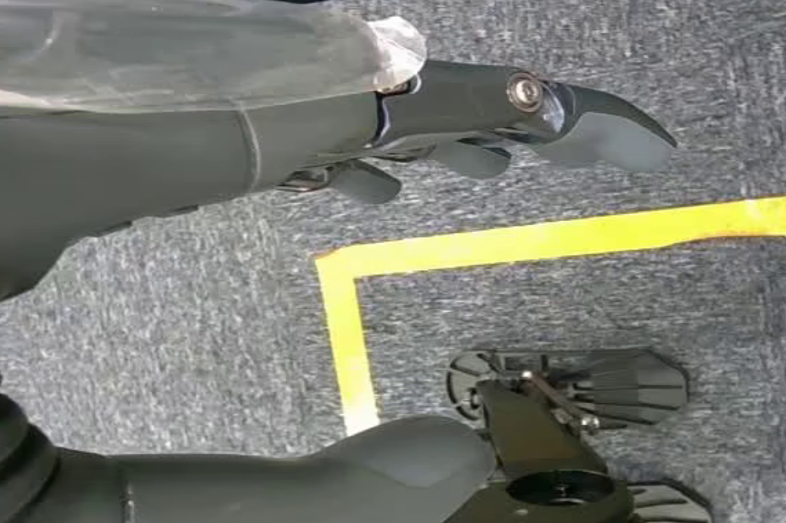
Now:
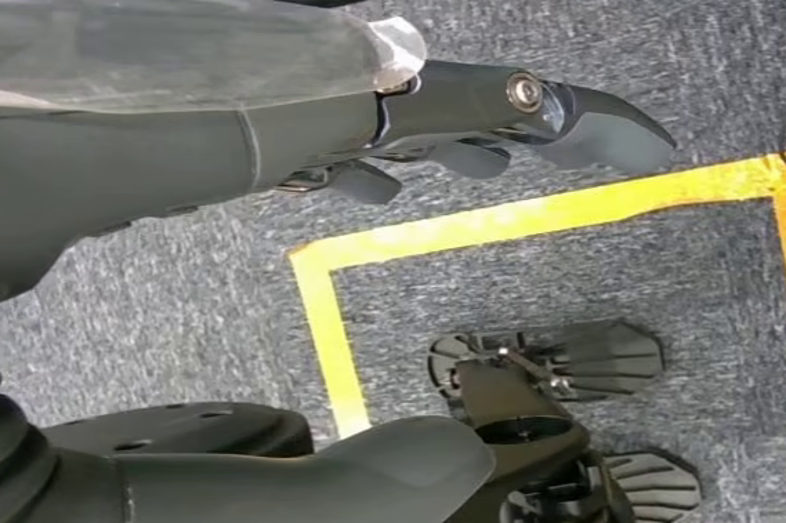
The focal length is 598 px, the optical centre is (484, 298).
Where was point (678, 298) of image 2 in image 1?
[710, 331]
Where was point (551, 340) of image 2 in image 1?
[576, 364]
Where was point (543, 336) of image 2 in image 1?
[567, 359]
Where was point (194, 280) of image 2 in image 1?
[215, 278]
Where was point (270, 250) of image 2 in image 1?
[295, 253]
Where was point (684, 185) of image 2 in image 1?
[729, 217]
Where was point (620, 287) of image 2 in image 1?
[652, 316]
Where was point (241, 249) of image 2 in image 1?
[266, 250]
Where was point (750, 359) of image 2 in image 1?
[777, 397]
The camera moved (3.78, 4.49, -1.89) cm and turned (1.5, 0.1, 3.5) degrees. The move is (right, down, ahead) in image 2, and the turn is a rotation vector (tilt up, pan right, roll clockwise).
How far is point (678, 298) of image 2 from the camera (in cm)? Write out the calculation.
Match in image 1: (710, 331)
Lens distortion: small
Corrected for the turn = (710, 331) rotated by (-1.5, -0.1, -3.5) degrees = (711, 333)
Shift in y = 333 − 298 = 35 px
Pixels from centre = 333 − 298 = 35 px
Depth = (focal length × move down − pixels from centre × move ahead) ÷ shift = (598 × 4.49 − 35 × (-1.89)) ÷ 35 = (2685.02 − (-66.15)) ÷ 35 = 2751.17 ÷ 35 = 78.6 cm
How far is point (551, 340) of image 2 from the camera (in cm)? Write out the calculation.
Match in image 1: (576, 364)
Lens distortion: small
Corrected for the turn = (576, 364) rotated by (-1.5, -0.1, -3.5) degrees = (580, 374)
Shift in y = 374 − 340 = 34 px
Pixels from centre = 374 − 298 = 76 px
Depth = (focal length × move down − pixels from centre × move ahead) ÷ shift = (598 × 4.49 − 76 × (-1.89)) ÷ 34 = (2685.02 − (-143.64)) ÷ 34 = 2828.66 ÷ 34 = 83.2 cm
